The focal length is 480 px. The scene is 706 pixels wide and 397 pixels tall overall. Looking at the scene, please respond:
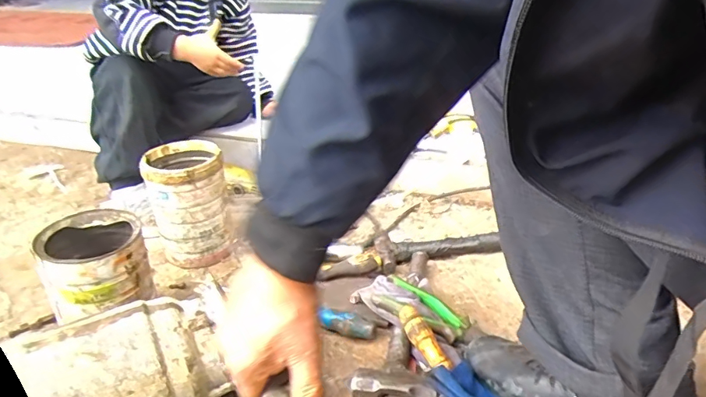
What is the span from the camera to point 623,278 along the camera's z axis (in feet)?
1.455

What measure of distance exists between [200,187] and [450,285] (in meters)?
0.435

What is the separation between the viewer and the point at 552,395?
0.511 meters

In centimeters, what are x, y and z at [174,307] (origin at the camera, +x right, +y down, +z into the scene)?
(-20.3, 12.4, 54.4)

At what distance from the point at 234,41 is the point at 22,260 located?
64.5 centimetres

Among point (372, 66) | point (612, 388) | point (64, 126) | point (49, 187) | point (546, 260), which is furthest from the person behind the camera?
point (64, 126)

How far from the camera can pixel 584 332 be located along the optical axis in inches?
18.17

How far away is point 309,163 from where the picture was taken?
32.6cm

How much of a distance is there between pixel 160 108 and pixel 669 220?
1.033 meters

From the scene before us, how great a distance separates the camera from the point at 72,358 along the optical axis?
0.471 meters

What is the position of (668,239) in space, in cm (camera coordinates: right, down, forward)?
(17.0, 2.2, 25.6)

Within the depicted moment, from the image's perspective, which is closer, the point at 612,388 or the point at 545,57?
the point at 545,57

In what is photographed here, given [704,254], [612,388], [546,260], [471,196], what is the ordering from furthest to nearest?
[471,196]
[546,260]
[612,388]
[704,254]

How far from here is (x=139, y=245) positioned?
2.091ft

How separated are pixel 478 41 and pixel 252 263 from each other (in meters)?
0.230

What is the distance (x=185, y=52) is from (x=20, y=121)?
29.17 inches

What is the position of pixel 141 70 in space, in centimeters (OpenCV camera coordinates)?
(-43.8, -26.5, 98.7)

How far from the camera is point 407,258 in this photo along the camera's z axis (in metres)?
0.820

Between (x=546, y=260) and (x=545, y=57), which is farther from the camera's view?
(x=546, y=260)

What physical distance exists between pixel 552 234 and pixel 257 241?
0.926 feet

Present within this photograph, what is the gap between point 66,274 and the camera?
1.924ft

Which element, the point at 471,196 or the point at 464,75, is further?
the point at 471,196

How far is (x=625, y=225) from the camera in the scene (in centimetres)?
27.1
